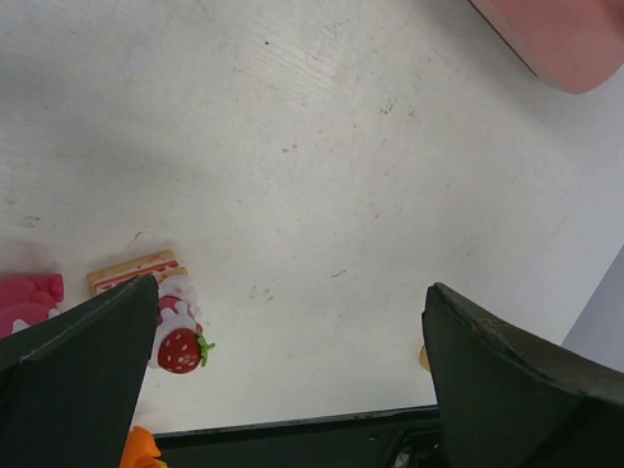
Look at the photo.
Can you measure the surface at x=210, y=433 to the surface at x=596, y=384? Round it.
My estimate is 0.35 m.
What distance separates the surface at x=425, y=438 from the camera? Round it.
Around 0.62 m.
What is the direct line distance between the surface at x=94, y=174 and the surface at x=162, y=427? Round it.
I'd say 0.19 m.
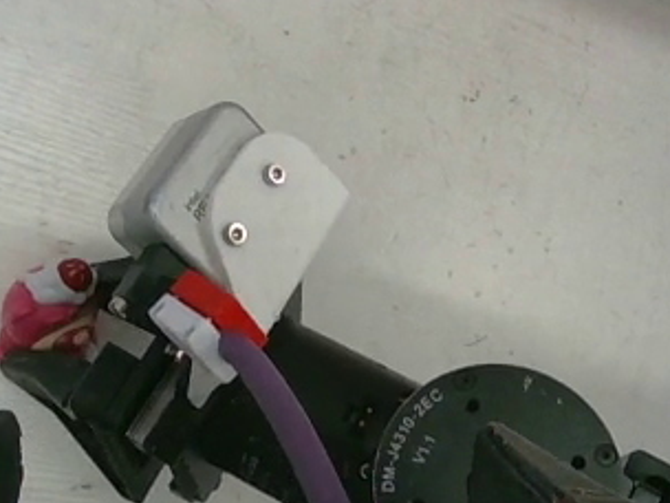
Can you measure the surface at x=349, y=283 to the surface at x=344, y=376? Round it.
My estimate is 0.16 m.
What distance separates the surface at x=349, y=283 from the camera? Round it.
Around 0.43 m.
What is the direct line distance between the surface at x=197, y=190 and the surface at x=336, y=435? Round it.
I'd say 0.09 m.
